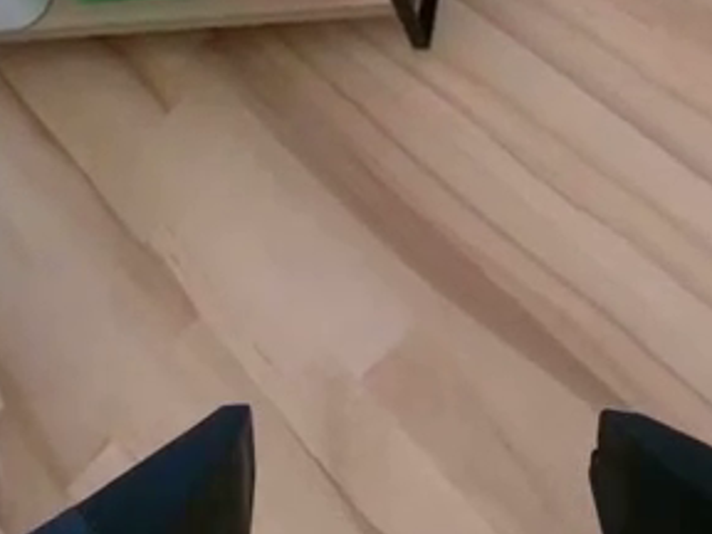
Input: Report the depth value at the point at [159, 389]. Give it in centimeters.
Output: around 48.8 centimeters
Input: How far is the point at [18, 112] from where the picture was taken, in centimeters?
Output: around 61.4 centimeters
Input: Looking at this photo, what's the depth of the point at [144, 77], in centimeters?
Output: around 58.2 centimeters
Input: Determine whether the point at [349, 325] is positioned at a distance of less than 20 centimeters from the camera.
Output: no
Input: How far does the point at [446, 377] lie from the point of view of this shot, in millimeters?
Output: around 431 millimeters
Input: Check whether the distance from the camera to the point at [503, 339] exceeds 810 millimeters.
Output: no
